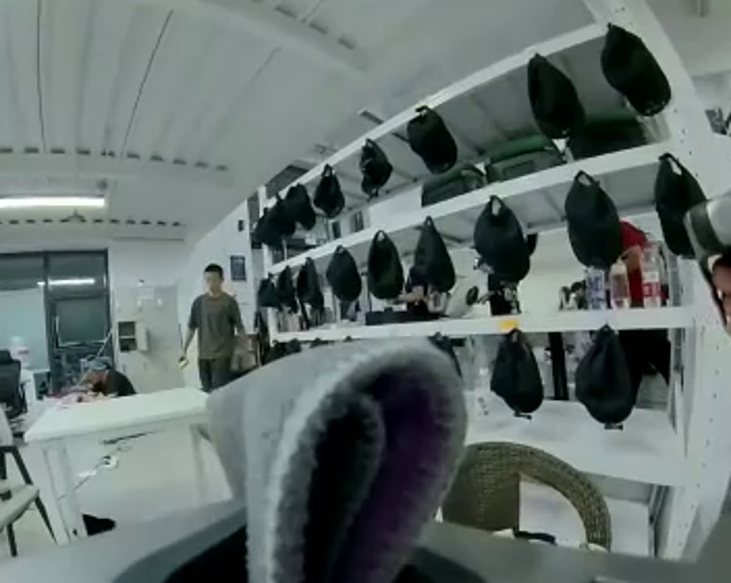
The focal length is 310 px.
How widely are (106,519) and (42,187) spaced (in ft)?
11.45

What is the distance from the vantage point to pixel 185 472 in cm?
190.1

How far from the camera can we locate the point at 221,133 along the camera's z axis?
8.614 ft

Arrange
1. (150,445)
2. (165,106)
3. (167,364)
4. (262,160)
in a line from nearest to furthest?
(165,106), (150,445), (262,160), (167,364)

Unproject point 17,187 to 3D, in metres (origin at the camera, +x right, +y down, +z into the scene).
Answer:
(-3.536, -1.333, 2.032)

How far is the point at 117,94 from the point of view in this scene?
67.33 inches

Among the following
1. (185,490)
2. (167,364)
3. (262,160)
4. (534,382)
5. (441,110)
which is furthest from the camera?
(167,364)

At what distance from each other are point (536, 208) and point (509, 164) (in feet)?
0.63

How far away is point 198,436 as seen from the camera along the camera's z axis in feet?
4.90

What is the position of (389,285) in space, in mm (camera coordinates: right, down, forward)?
(94, -25, 1257)

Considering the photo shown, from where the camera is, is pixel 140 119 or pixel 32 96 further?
pixel 140 119

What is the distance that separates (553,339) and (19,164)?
4.79 metres

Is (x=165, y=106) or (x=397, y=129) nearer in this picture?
(x=397, y=129)

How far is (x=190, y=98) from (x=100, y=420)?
2404 mm

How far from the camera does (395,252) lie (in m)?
1.29

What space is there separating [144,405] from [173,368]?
3156 mm

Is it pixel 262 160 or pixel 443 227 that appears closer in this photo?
pixel 443 227

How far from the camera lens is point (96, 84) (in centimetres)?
153.1

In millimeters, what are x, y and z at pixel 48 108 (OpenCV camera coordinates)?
(-2225, -1543, 1481)

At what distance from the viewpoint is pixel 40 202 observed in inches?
77.83

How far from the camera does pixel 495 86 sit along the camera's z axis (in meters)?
1.09

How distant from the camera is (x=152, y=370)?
138.76 inches

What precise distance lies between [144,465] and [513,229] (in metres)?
2.95
